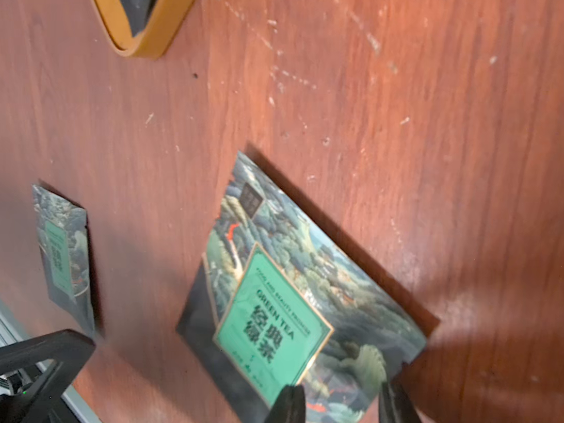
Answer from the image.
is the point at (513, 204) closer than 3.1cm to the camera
nope
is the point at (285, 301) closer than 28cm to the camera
yep
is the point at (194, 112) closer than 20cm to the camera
yep
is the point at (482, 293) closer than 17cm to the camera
yep
